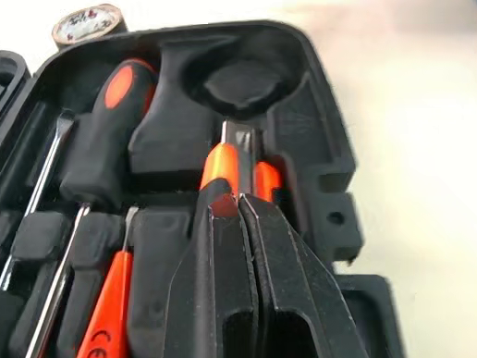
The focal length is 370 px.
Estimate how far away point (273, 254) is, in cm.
6.7
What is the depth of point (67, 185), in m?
0.138
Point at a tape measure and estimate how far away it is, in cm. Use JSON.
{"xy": [88, 24], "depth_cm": 25.4}
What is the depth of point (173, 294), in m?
0.062
